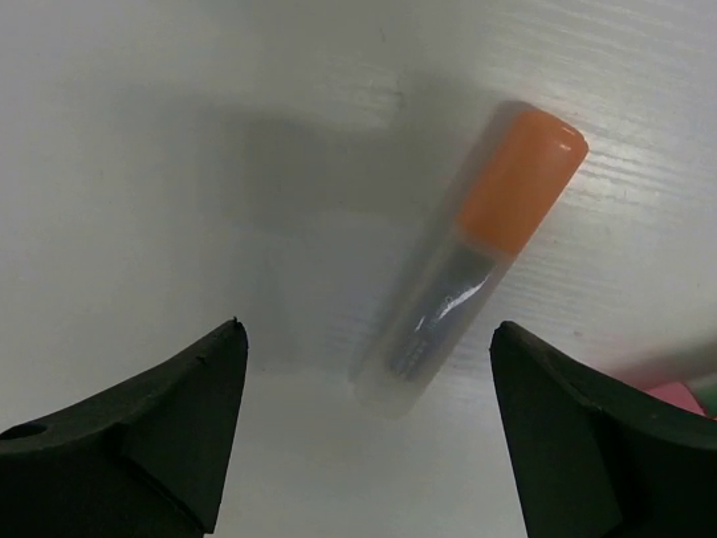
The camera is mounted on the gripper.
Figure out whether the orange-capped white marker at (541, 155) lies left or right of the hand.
right
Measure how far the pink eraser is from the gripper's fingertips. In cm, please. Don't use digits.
eleven centimetres
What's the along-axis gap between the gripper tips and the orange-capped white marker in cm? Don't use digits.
four centimetres
